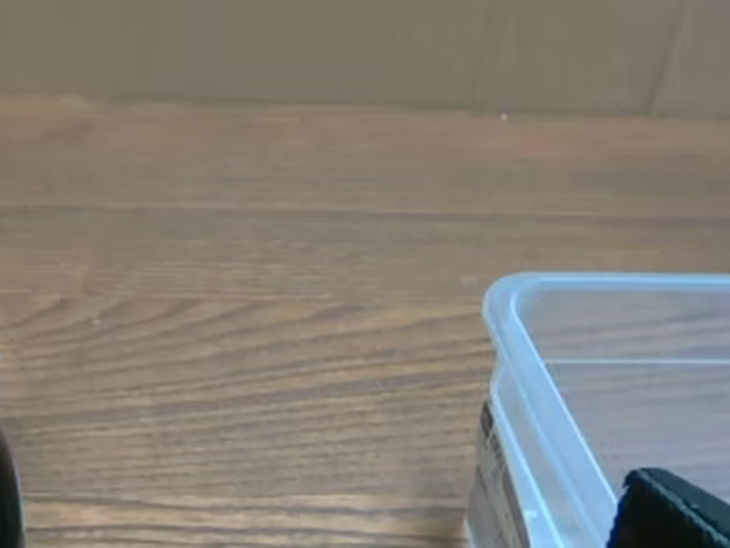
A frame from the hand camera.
**need distance the spot at pixel <608, 454> to the spot at pixel <543, 118>
Measure in cm.**
37.8 centimetres.

**please estimate depth for the spot at pixel <196, 281>
Measure in cm.**
41.0 centimetres.

**The spot at pixel <608, 454> is less than 20 centimetres from camera, true? Answer yes or no.**
No.

